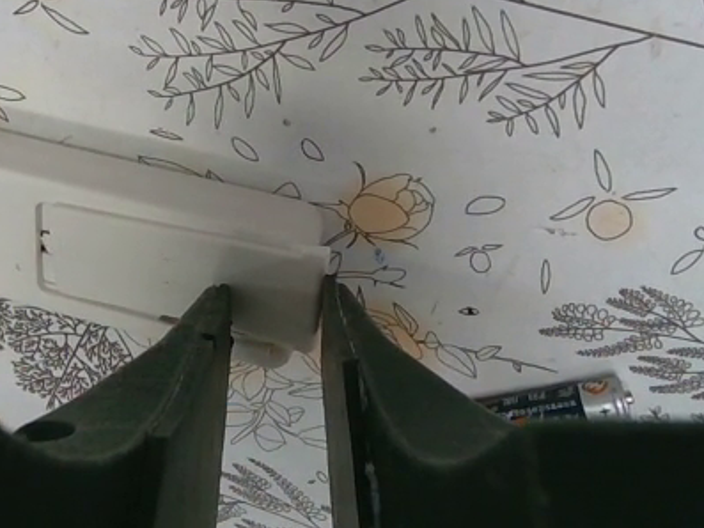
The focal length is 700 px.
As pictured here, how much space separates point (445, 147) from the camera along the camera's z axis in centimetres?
14.9

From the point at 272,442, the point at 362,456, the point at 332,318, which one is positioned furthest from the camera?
the point at 272,442

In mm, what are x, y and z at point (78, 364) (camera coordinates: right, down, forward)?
(-78, 29, 195)

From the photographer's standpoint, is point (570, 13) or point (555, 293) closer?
point (570, 13)

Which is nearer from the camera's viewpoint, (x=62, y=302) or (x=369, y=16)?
(x=369, y=16)

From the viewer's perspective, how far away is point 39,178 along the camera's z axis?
0.473 feet

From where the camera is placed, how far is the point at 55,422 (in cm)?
7.6

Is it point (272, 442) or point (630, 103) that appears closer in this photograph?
point (630, 103)

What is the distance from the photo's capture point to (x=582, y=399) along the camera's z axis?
0.166 m

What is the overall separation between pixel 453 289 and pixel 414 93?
0.048 m

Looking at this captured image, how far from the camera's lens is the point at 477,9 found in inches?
5.31

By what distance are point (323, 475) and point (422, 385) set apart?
0.117 meters

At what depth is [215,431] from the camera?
0.372 feet

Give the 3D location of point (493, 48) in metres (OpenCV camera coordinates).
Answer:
(0.028, -0.043, 0.138)

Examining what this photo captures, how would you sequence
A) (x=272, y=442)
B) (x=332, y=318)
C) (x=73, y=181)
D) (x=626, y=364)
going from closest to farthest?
(x=332, y=318) → (x=73, y=181) → (x=626, y=364) → (x=272, y=442)

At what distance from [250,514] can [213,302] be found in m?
0.108

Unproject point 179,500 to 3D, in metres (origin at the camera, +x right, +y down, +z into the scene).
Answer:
(-0.019, 0.026, 0.076)

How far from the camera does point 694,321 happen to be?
16.1 cm

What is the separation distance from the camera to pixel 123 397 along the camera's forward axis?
0.085 metres

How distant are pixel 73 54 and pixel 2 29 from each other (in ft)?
0.059

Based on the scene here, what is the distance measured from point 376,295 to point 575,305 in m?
0.045

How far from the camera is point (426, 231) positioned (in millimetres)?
159

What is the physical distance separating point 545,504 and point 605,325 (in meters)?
0.138
